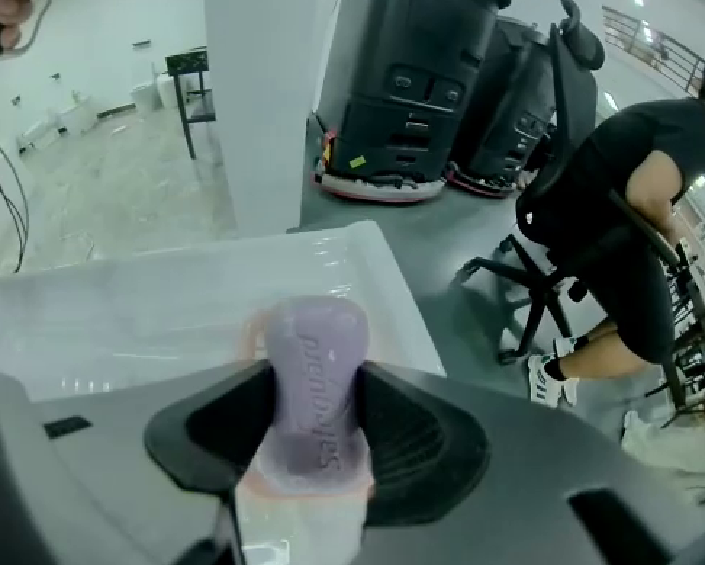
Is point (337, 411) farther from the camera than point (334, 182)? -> No
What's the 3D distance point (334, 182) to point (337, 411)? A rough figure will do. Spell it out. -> Ninety-six centimetres
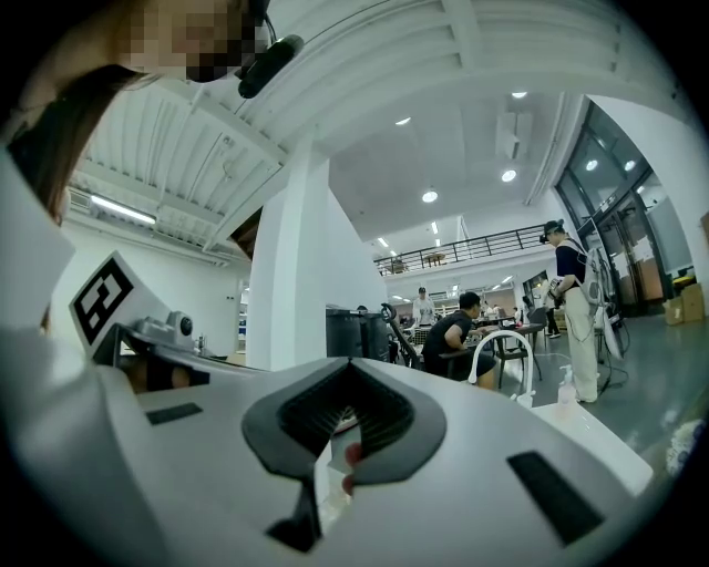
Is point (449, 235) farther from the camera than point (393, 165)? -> Yes
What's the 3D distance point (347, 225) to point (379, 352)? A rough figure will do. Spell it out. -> Two hundred fifty-one centimetres
